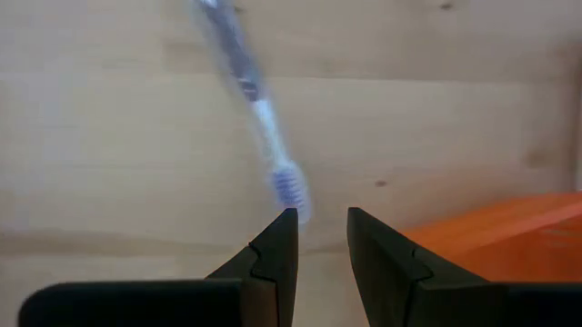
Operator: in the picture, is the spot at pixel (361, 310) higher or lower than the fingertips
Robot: Lower.
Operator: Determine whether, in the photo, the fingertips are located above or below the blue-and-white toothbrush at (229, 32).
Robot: Below.
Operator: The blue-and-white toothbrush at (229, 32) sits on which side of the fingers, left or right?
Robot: Left.
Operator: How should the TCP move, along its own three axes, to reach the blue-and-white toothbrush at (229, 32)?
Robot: 4.3 centimetres left, 6.9 centimetres up, 6.7 centimetres forward.
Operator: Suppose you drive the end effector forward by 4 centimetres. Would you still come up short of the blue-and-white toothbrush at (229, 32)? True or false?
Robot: True.
